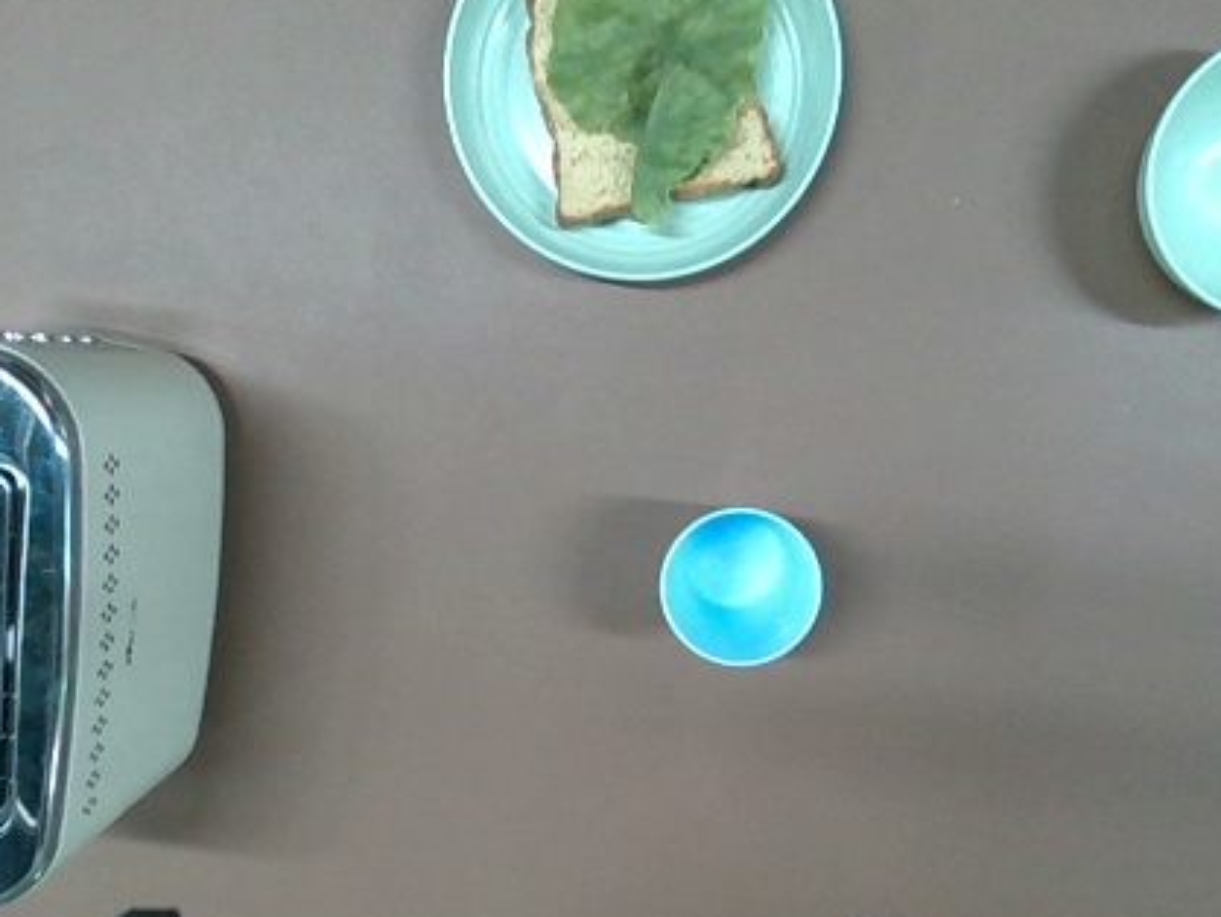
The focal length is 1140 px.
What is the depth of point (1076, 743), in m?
0.63
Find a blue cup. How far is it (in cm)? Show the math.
Position in the image: (740, 576)
Edge pixels: (661, 586), (822, 586)
Span in pixels = 822 − 661 = 161 px
Actual span ≈ 8.6 cm
Depth = focal length × actual span / span in pixels = 1140 × 8.6 / 161 = 60.9 cm
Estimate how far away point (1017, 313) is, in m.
0.59
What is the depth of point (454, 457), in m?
0.63
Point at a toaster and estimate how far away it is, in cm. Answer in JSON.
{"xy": [33, 474], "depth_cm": 46.0}
